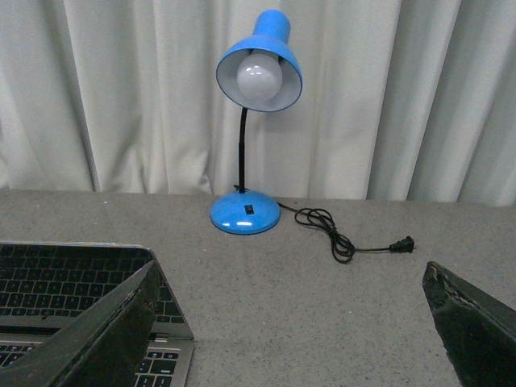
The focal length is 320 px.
### to get to the blue desk lamp seen at (259, 72), which way does the gripper go and how far on each axis
No need to be exact.
Left by 0 in; up by 0 in; forward by 14 in

